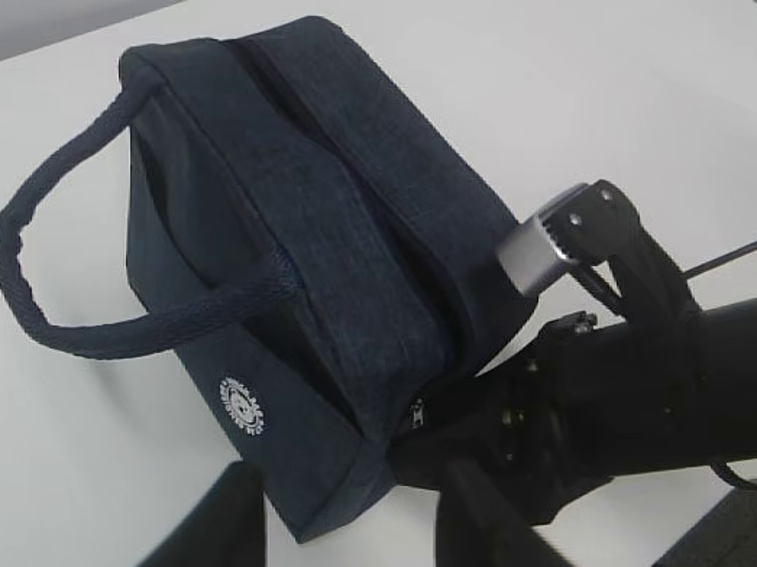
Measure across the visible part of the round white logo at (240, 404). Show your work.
Real span ≈ 3.0 cm
Edges: (224, 380), (260, 433)
Span in the image = √((260 - 224)² + (433 - 380)²) = 64 px
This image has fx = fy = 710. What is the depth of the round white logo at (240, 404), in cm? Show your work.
Depth = focal length · real span / span in the image = 710 · 3.0 / 64 = 33.3 cm
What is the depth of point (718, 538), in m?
1.167
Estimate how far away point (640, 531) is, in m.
0.422
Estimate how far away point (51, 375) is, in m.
0.428
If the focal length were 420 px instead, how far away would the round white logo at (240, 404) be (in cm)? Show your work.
Depth = focal length · real span / span in the image = 420 · 3.0 / 64 = 19.7 cm
